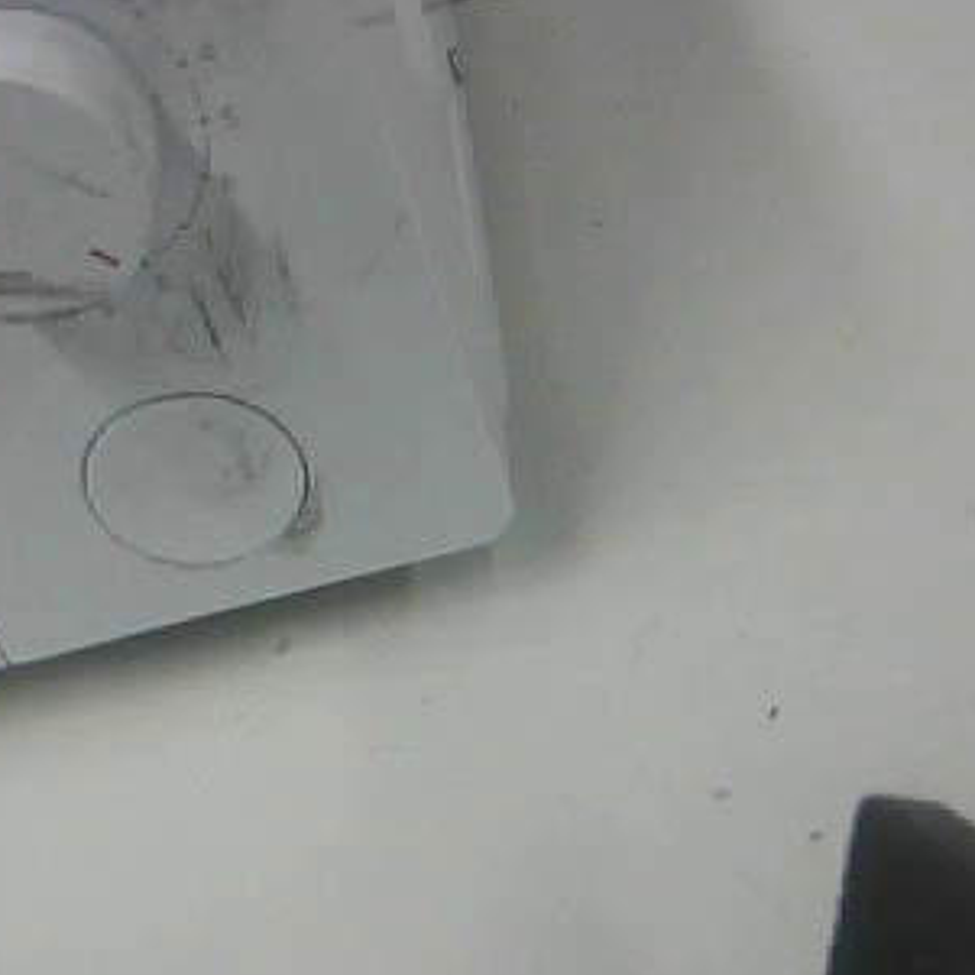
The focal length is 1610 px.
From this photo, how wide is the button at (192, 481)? 3.6 cm
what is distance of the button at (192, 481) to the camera 25.8 cm
